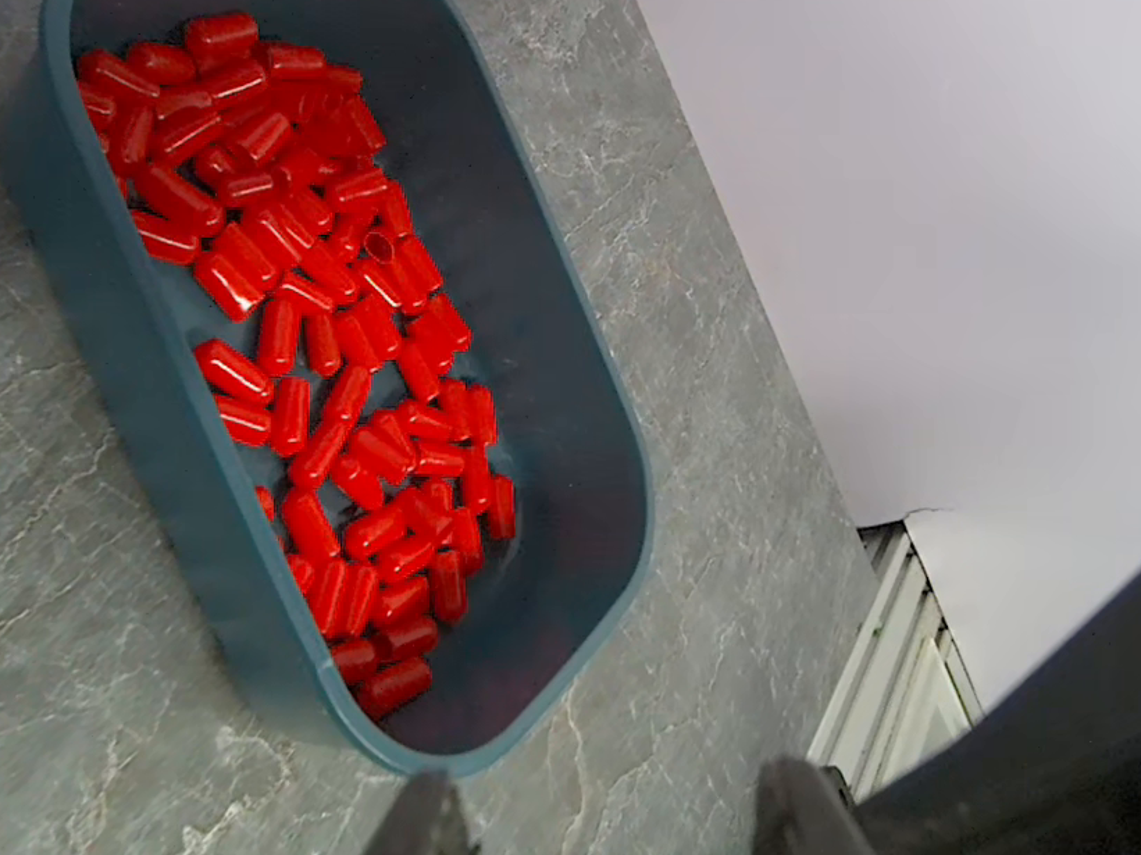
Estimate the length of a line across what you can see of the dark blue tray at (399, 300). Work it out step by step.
Physical size ≈ 16.4 cm
Edges: (119, 428), (555, 230)
Apparent size = √((555 - 119)² + (428 - 230)²) = 479 px
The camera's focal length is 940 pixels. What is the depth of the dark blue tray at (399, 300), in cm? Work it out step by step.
Depth = focal length · physical size / apparent size = 940 · 16.4 / 479 = 32.2 cm
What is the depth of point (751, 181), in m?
0.672
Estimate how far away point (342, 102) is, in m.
0.361
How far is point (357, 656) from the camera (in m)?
0.302
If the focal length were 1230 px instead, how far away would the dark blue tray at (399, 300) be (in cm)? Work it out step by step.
Depth = focal length · physical size / apparent size = 1230 · 16.4 / 479 = 42.1 cm
